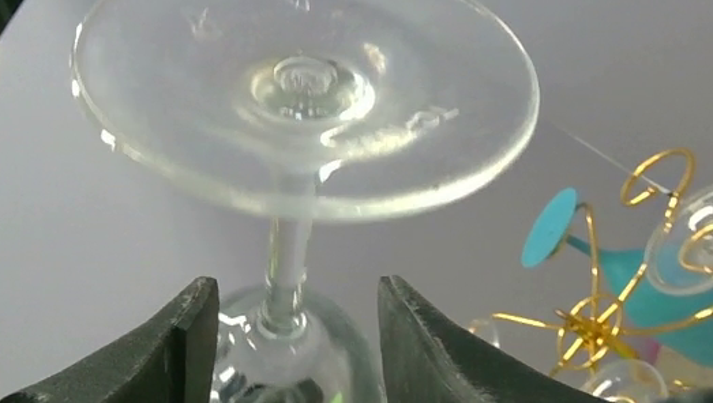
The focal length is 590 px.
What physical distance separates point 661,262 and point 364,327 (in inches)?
17.03

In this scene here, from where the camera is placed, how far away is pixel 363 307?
2.393 feet

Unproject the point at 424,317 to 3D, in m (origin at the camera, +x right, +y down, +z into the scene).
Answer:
(0.012, 0.022, 0.111)

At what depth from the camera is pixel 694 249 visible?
325 mm

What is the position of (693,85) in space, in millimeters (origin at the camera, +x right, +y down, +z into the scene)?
(366, -126, 683)

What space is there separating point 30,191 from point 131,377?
26.34 inches

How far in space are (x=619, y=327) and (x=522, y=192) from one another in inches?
18.05

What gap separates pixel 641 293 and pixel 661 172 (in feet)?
1.747

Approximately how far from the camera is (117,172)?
68.3 centimetres

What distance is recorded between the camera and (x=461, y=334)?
0.104 metres

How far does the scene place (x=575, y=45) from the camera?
0.702 m

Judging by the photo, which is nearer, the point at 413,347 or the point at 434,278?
the point at 413,347

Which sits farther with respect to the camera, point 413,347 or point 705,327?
point 705,327

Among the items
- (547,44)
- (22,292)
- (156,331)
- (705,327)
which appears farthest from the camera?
(547,44)

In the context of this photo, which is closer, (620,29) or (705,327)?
(705,327)

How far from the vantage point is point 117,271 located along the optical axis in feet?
2.168

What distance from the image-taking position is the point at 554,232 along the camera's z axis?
485 millimetres

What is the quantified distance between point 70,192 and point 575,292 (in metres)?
0.661

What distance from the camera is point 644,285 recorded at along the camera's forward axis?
391mm

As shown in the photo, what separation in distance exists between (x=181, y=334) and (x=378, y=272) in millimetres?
648

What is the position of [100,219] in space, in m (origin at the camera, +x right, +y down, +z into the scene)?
(-0.299, 0.021, 0.667)

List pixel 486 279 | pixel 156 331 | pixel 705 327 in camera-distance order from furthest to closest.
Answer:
pixel 486 279 > pixel 705 327 > pixel 156 331

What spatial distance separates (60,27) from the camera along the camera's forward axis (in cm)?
69.8
